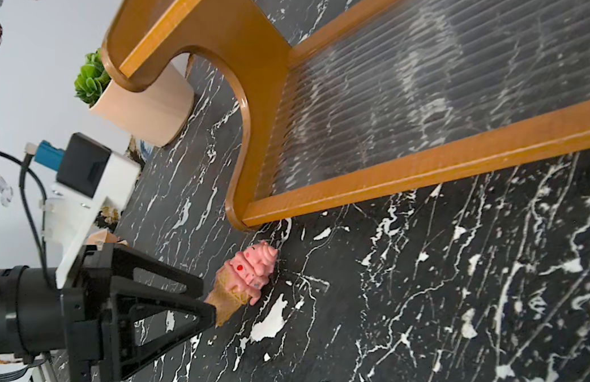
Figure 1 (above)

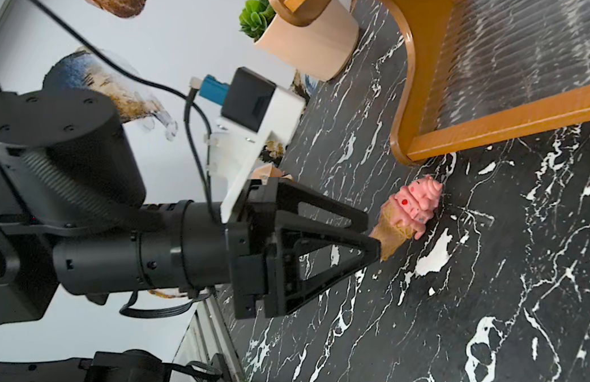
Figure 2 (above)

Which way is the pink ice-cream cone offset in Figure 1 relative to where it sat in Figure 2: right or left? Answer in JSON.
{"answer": "left"}
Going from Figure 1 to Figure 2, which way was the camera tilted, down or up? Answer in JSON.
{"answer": "down"}
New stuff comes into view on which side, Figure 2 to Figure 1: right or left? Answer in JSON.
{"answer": "right"}
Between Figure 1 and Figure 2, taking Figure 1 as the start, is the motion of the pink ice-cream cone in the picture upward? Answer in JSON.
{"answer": "yes"}
